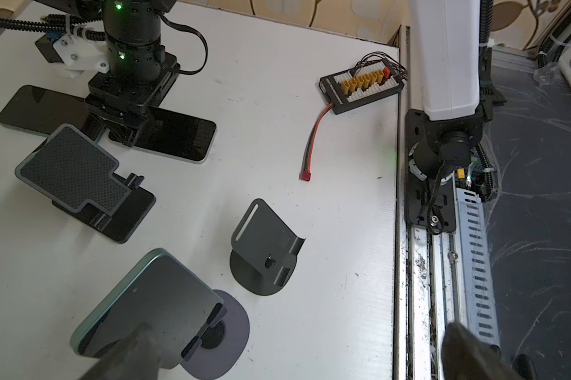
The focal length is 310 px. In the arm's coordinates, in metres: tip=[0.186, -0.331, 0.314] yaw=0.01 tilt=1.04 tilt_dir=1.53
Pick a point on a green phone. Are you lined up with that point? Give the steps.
Green phone: pixel (148, 305)
Where the gripper would land if lowered straight down: (280, 362)
Error right in the image ≈ -0.098 m
Error up in the image ≈ 0.029 m
Image right, in the arm's axes = (cos(yaw), sin(yaw)) = (cos(0.01), sin(0.01)) = (1.000, 0.010)
Image up, in the arm's axes = (-sin(yaw), cos(yaw)) = (-0.010, 1.000)
Move = error right × image right + error up × image up = -0.098 × (1.000, 0.010) + 0.029 × (-0.010, 1.000) = (-0.098, 0.028) m
Goal = tip + move = (0.186, -0.331) + (-0.098, 0.028) = (0.088, -0.303) m
Distance to move = √((-0.098)² + 0.028²) = 0.102 m
Lined up (within 0.02 m)? 0.102 ≥ 0.02, so no
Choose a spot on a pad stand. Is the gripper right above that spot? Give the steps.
Pad stand: pixel (71, 171)
Where the gripper would land if lowered straight down: (280, 362)
Error right in the image ≈ -0.229 m
Error up in the image ≈ 0.160 m
Image right, in the arm's axes = (cos(yaw), sin(yaw)) = (cos(0.01), sin(0.01)) = (1.000, 0.010)
Image up, in the arm's axes = (-sin(yaw), cos(yaw)) = (-0.010, 1.000)
Move = error right × image right + error up × image up = -0.229 × (1.000, 0.010) + 0.160 × (-0.010, 1.000) = (-0.231, 0.158) m
Goal = tip + move = (0.186, -0.331) + (-0.231, 0.158) = (-0.045, -0.173) m
Distance to move = √((-0.231)² + 0.158²) = 0.280 m
Lined up (within 0.02 m)? 0.280 ≥ 0.02, so no
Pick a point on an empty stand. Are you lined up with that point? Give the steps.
Empty stand: pixel (268, 248)
Where the gripper would land if lowered straight down: (280, 362)
Error right in the image ≈ -0.018 m
Error up in the image ≈ 0.098 m
Image right, in the arm's axes = (cos(yaw), sin(yaw)) = (cos(0.01), sin(0.01)) = (1.000, 0.010)
Image up, in the arm's axes = (-sin(yaw), cos(yaw)) = (-0.010, 1.000)
Move = error right × image right + error up × image up = -0.018 × (1.000, 0.010) + 0.098 × (-0.010, 1.000) = (-0.019, 0.098) m
Goal = tip + move = (0.186, -0.331) + (-0.019, 0.098) = (0.167, -0.233) m
Distance to move = √((-0.019)² + 0.098²) = 0.100 m
Lined up (within 0.02 m)? 0.100 ≥ 0.02, so no
